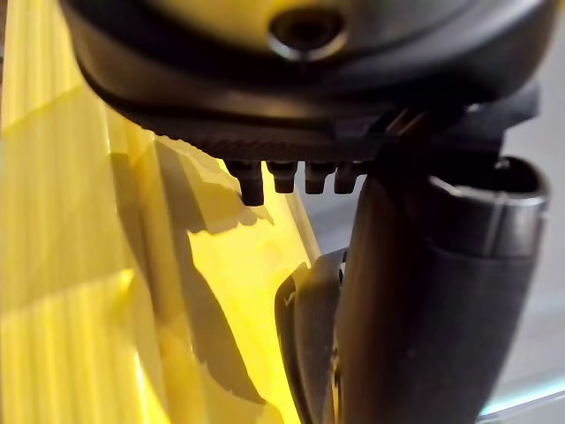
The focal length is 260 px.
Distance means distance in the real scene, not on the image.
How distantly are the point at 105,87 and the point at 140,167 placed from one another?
1.90 inches

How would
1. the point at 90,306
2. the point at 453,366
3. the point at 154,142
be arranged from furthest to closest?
the point at 154,142
the point at 90,306
the point at 453,366

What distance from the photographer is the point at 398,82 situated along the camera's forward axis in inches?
1.69

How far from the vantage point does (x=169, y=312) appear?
0.075 m

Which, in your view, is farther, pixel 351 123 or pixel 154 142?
pixel 154 142

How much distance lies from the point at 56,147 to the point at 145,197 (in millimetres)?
36

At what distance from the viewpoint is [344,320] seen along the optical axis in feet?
0.218

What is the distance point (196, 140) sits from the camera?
62 millimetres

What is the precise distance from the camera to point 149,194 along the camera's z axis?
3.60 inches

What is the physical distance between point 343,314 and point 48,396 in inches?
2.95

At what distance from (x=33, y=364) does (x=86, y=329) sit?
1.4 centimetres

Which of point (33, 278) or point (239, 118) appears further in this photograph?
point (33, 278)

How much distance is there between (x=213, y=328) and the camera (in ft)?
0.318

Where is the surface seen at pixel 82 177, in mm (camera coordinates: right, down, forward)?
(-69, -16, 85)

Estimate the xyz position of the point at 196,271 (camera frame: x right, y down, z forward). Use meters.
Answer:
(-0.036, 0.017, 0.097)

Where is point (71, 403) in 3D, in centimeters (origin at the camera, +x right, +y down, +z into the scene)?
(-5.3, 4.3, 6.2)

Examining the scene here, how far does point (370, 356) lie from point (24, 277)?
0.096 meters

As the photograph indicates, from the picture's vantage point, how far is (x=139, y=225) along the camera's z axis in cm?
8.1

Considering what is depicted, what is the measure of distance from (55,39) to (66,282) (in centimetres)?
10.8

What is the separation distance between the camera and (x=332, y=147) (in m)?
0.062

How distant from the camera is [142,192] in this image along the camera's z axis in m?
0.091

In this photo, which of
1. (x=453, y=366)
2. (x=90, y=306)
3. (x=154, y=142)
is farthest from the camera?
(x=154, y=142)
